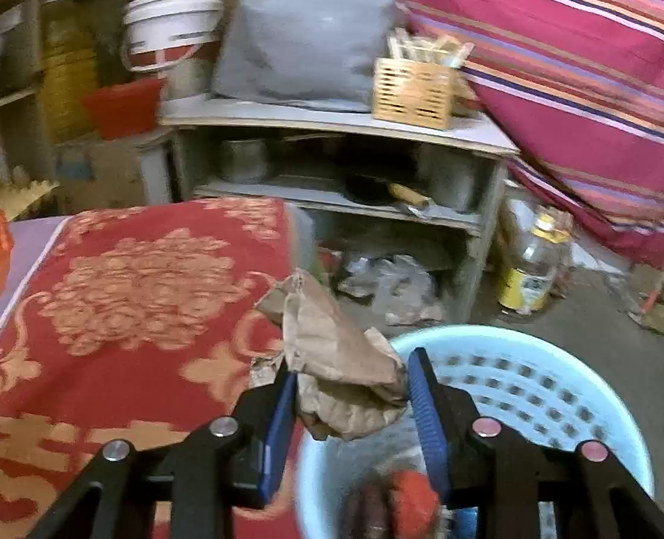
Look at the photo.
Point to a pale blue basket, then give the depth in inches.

(615, 408), 8 inches

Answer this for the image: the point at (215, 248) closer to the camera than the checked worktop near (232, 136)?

The camera can't see the checked worktop from here.

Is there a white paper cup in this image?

No

